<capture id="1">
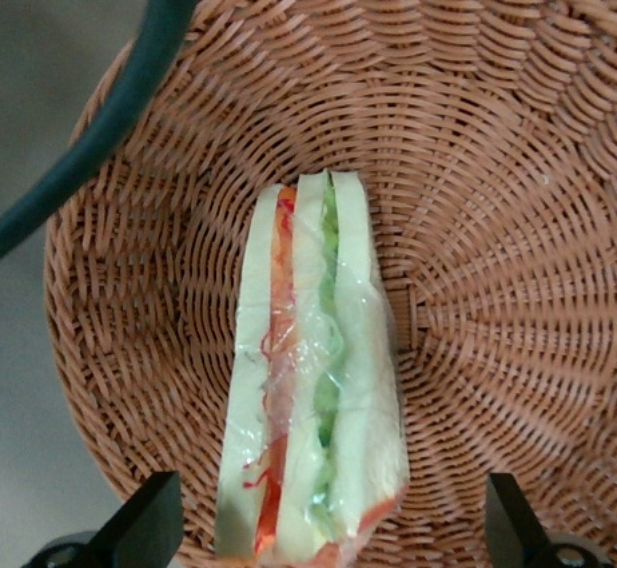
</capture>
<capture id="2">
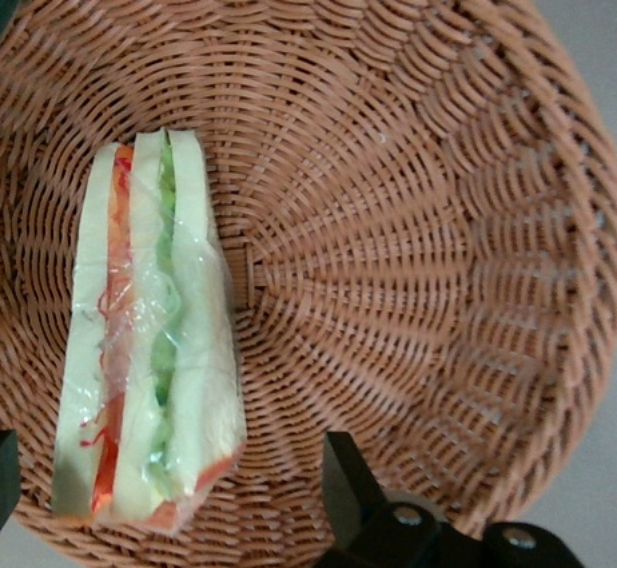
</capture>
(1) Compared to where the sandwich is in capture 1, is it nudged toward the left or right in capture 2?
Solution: left
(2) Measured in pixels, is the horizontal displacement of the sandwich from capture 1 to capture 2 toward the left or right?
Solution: left
